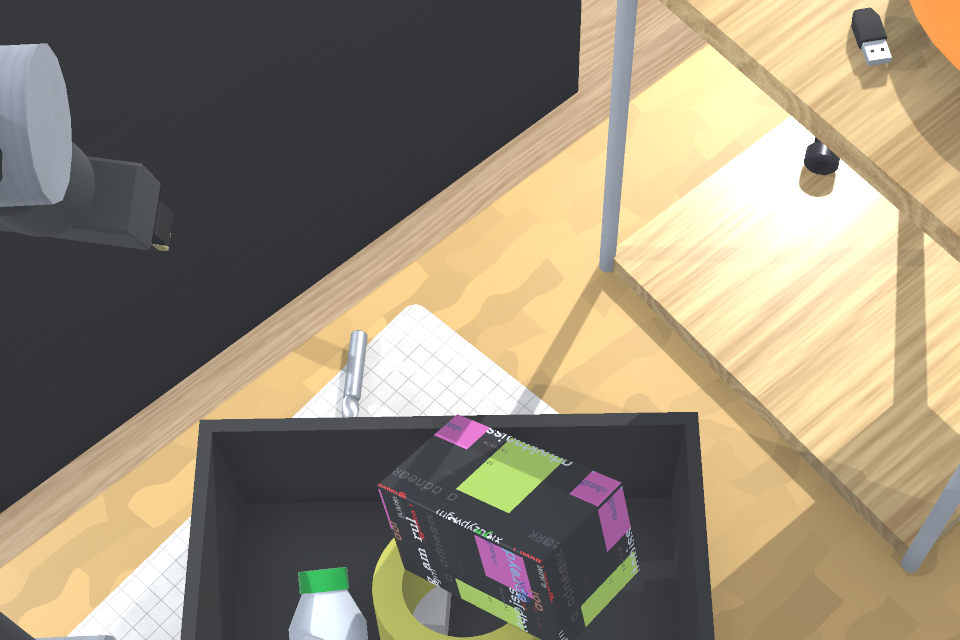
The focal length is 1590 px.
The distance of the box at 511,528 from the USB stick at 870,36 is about 316 millimeters.
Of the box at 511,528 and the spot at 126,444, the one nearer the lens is the box at 511,528.
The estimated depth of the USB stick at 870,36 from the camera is 808 millimeters.
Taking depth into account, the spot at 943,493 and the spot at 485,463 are 268 millimeters apart.
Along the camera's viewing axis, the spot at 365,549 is 1043 millimeters out.
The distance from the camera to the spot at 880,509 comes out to 1030 millimeters.
